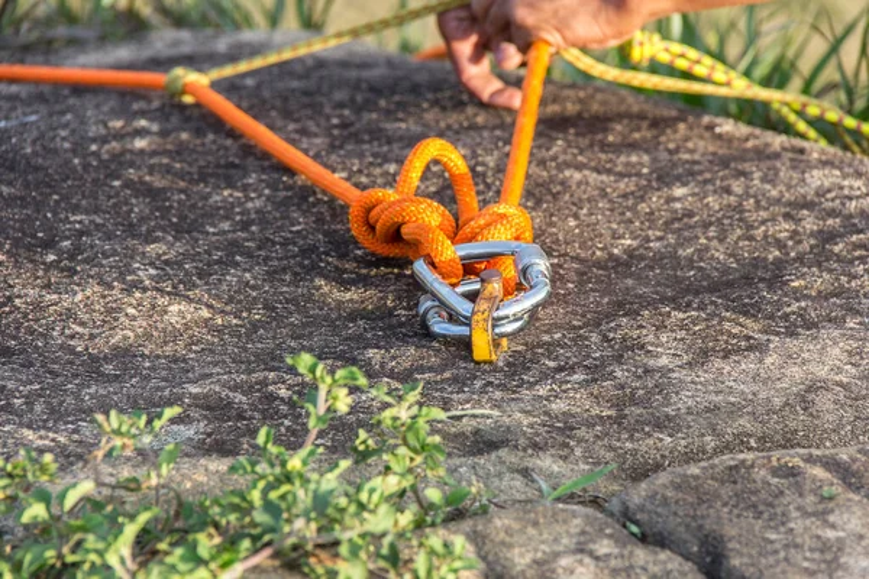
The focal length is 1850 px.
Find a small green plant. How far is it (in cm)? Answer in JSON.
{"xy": [569, 484], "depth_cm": 118.0}
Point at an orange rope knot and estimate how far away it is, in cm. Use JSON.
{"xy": [433, 220], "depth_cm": 143.9}
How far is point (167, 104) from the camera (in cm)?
187.6
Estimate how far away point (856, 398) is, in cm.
129.6
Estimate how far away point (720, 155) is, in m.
1.72
